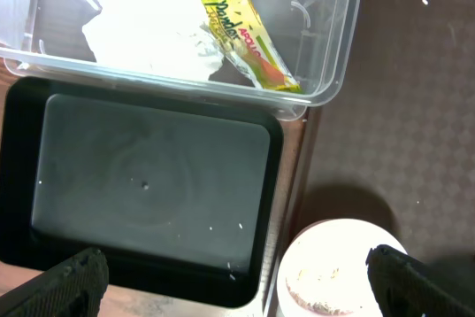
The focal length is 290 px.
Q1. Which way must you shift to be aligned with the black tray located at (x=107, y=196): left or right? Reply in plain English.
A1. Going by the photo, left.

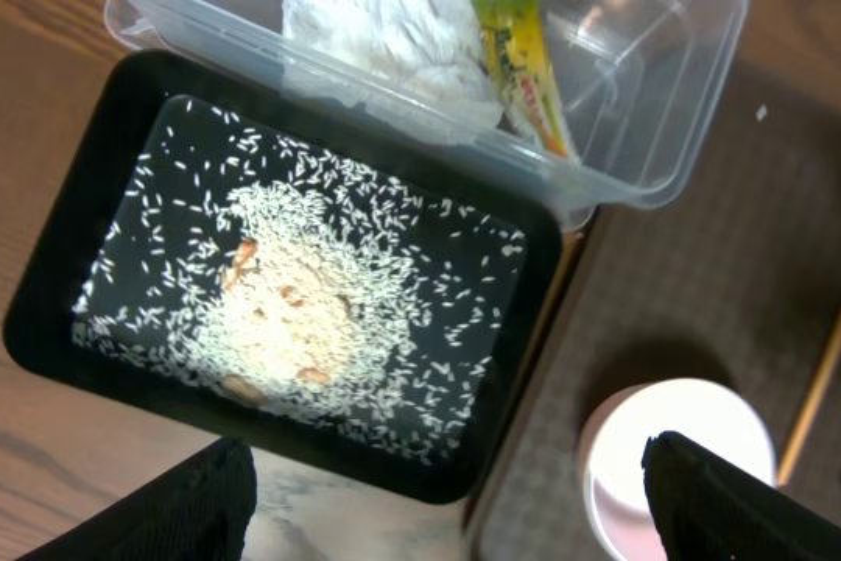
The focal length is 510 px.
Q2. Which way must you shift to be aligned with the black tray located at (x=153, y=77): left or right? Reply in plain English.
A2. Going by the photo, left.

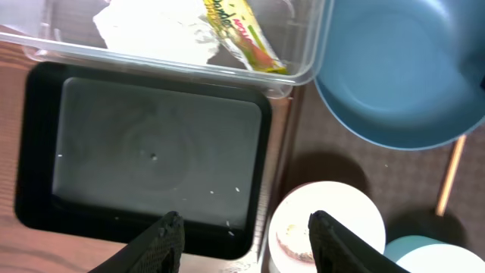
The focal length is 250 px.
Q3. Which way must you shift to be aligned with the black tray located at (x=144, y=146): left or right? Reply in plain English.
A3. Going by the photo, left.

